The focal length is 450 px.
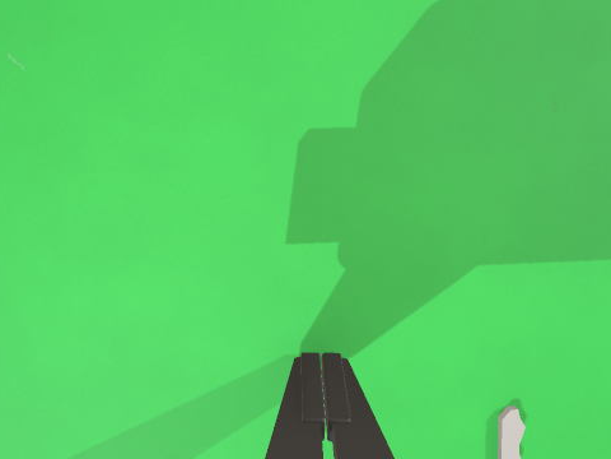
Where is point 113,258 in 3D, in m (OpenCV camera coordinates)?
(-0.054, 0.008, 0.126)

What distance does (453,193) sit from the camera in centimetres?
13.3

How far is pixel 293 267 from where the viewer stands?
0.132 metres

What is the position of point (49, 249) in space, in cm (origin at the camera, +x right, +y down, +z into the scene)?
(-7.2, 0.5, 12.4)

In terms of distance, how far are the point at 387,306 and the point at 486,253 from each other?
0.034 meters

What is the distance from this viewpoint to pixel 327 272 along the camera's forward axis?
133mm

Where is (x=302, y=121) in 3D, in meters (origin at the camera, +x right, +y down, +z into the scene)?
(-0.001, -0.030, 0.126)

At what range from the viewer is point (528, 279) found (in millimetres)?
139

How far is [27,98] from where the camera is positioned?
0.390ft

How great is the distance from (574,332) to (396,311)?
57 millimetres

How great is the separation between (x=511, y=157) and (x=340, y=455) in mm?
94

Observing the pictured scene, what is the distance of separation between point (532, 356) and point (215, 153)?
11.4cm

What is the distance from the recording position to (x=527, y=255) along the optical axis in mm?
138

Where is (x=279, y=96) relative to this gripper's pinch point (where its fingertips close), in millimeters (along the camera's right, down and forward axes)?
(-12, -76, -9)

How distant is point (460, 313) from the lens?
0.454 ft

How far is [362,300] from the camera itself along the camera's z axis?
13.5 cm

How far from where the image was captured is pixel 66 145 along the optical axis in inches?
4.77

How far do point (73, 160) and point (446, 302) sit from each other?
0.114 metres

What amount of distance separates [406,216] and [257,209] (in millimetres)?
43

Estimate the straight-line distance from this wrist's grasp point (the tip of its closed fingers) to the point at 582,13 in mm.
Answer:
124
